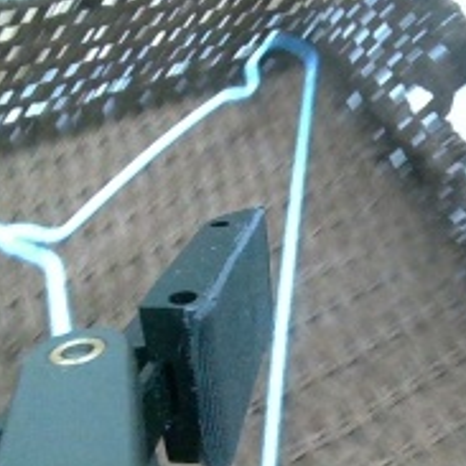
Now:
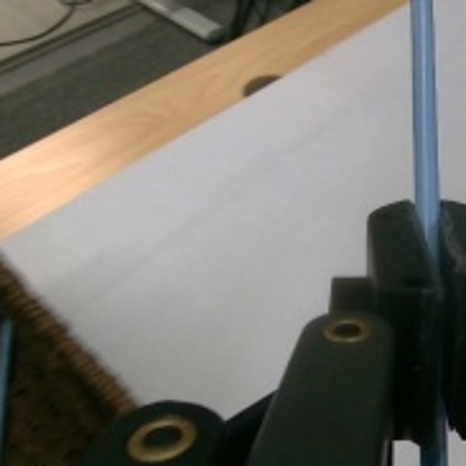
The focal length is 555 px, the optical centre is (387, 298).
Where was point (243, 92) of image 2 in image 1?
out of view
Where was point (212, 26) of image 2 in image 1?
out of view
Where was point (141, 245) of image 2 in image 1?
hidden
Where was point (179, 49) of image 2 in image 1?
out of view
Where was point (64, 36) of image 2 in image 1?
out of view
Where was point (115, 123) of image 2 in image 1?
out of view
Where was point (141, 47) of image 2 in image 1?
out of view
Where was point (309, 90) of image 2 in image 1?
out of view
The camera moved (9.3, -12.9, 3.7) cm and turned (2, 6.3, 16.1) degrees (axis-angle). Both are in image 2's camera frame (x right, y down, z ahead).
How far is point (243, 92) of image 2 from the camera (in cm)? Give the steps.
Match in image 1: out of view, so can't triangulate
Depth ≈ 49.7 cm
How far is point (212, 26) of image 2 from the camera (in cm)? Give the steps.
Match in image 1: out of view, so can't triangulate
Depth ≈ 165.8 cm
